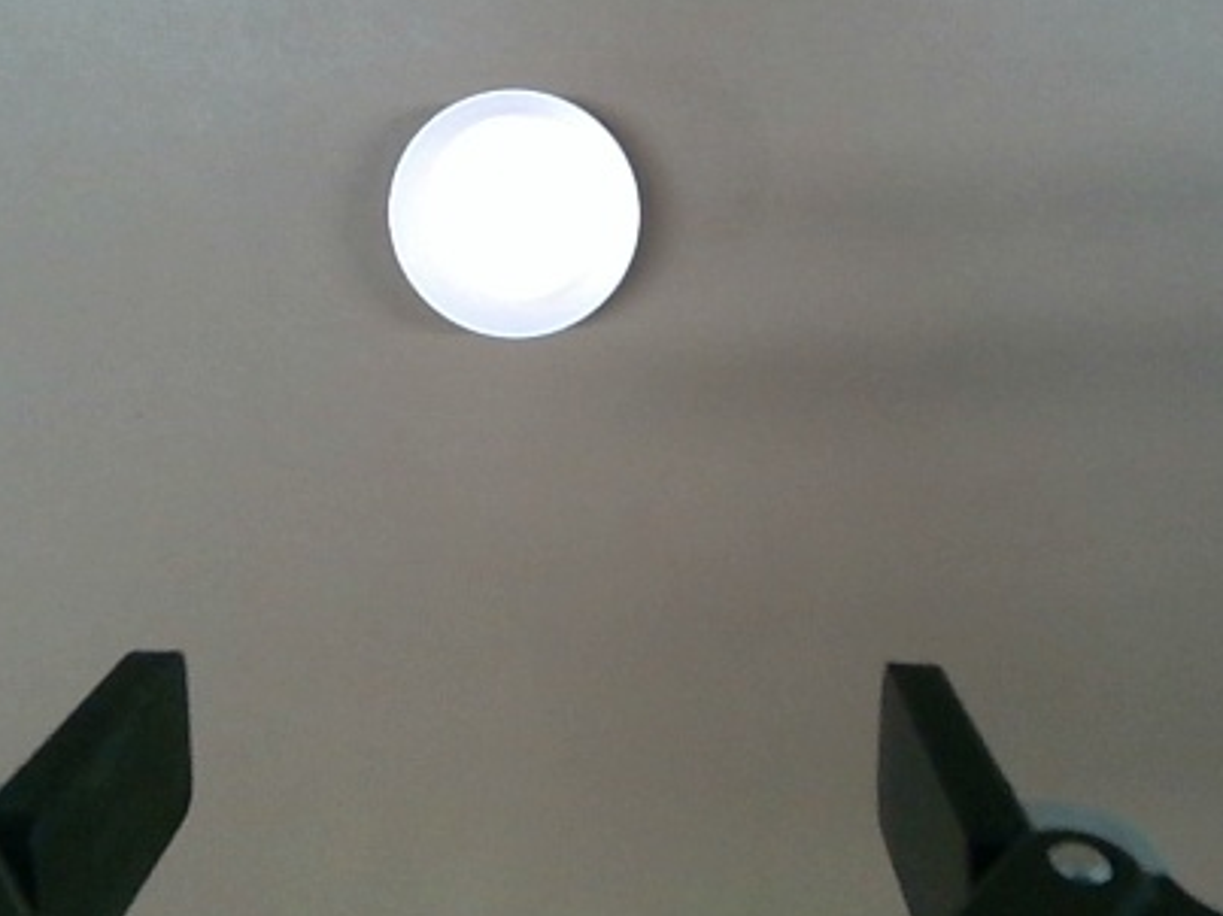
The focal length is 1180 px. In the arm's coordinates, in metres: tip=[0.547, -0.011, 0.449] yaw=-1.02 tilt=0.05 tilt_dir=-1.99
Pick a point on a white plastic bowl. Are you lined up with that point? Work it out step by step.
White plastic bowl: at (517, 198)
Where the gripper would land: (564, 301)
Error right in the picture ≈ -0.023 m
Error up in the picture ≈ 0.050 m
Picture right, in the arm's axes = (cos(yaw), sin(yaw)) = (cos(-1.02), sin(-1.02)) = (0.523, -0.852)
Picture up, in the arm's axes = (-sin(yaw), cos(yaw)) = (0.852, 0.523)
Move = error right · picture right + error up · picture up = -0.023 · (0.523, -0.852) + 0.050 · (0.852, 0.523) = (0.031, 0.046) m
New position = tip + move = (0.547, -0.011) + (0.031, 0.046) = (0.578, 0.035) m
Length of the move = √(0.031² + 0.046²) = 0.055 m
Lined up (within 0.02 m)? 0.055 ≥ 0.02, so no
